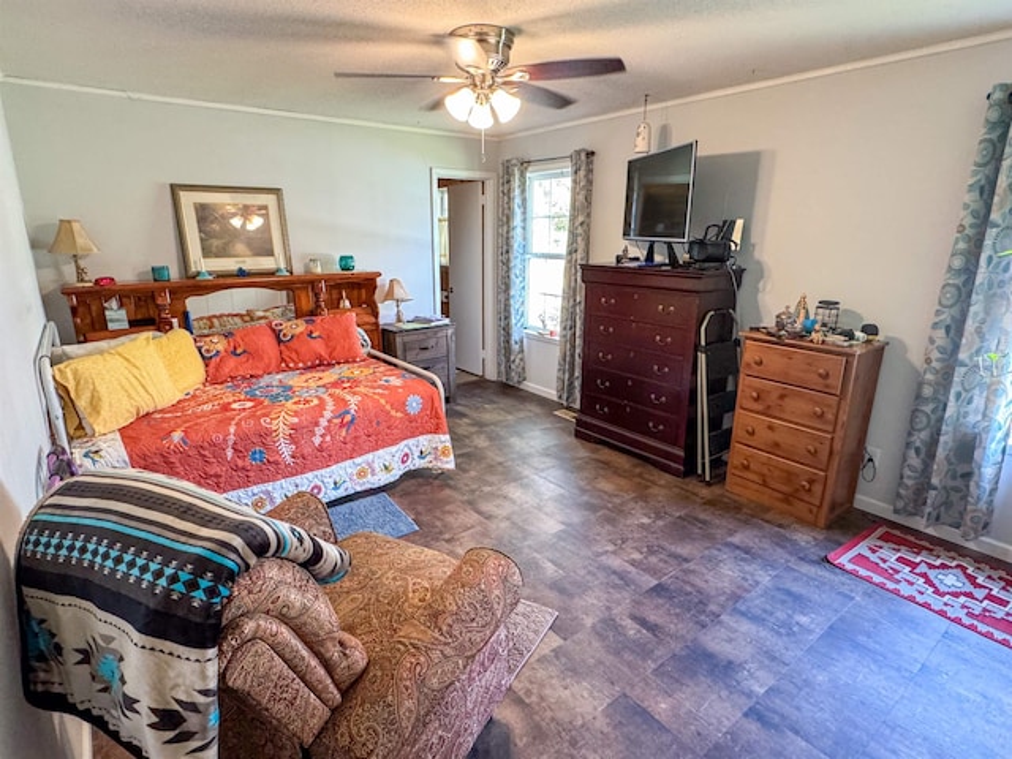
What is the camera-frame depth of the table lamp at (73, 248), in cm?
315.4
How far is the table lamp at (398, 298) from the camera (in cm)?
446.9
